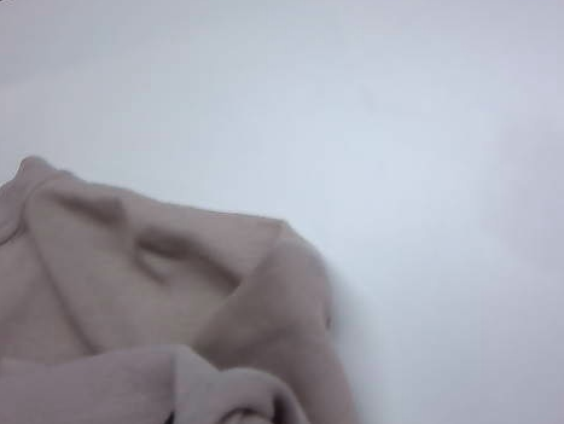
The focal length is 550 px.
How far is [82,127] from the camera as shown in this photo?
0.282 metres

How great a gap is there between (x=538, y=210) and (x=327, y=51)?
0.351ft

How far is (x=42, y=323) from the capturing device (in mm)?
241

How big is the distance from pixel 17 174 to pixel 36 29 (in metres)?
0.103

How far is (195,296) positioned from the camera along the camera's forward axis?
0.216 m

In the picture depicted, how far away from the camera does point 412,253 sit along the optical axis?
192 mm

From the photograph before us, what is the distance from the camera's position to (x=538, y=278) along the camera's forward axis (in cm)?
17.5

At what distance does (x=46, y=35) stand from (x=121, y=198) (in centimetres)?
14.7

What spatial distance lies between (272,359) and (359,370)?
1.34 inches

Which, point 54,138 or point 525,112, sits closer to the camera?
point 525,112

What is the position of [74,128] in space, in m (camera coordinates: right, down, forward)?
(-0.110, -0.044, 0.285)

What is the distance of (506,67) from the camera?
20.2 cm

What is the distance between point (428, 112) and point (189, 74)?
11.8 cm

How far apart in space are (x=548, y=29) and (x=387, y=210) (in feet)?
0.283

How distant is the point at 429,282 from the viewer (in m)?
0.186

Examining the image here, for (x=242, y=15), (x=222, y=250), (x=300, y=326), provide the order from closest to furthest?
1. (x=300, y=326)
2. (x=222, y=250)
3. (x=242, y=15)

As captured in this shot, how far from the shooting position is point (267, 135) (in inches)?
9.24

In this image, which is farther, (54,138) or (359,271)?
(54,138)

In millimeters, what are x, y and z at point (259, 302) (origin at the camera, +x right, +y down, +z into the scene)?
(-7, 29, 178)

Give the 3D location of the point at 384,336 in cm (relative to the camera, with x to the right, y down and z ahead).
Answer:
(3.5, 4.2, 18.9)

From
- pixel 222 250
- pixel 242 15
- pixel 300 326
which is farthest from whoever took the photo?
pixel 242 15

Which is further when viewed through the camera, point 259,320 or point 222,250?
point 222,250

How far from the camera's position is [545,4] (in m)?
0.204
